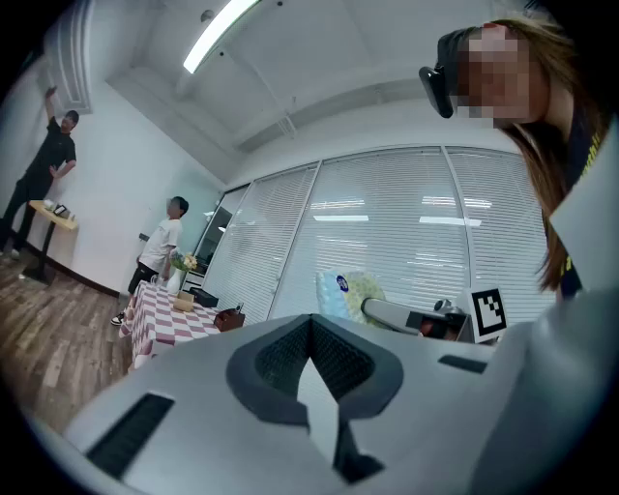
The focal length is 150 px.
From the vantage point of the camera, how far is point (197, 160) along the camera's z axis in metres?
2.015

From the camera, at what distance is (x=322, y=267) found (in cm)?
91.5

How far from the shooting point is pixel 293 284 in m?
0.950

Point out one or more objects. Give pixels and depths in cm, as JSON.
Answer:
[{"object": "packet", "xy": [345, 294], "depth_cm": 19.0}]

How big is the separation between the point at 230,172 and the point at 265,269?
2625 millimetres

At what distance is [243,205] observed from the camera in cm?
182.7

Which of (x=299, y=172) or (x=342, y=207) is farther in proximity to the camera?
(x=299, y=172)

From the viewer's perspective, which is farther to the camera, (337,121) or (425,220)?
(337,121)

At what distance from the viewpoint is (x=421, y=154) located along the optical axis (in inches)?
36.22

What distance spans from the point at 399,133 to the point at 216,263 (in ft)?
7.926

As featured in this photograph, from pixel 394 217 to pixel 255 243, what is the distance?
3.842 ft

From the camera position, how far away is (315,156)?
149.8cm

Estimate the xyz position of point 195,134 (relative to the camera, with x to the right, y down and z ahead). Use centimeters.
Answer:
(-208.9, -203.7, 188.5)

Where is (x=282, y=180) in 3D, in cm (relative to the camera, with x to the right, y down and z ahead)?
(-31.6, -77.7, 164.2)

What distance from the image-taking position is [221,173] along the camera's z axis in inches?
96.97

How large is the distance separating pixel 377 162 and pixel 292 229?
92.9 cm

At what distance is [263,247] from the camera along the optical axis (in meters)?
1.256

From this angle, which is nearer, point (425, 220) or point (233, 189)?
point (425, 220)
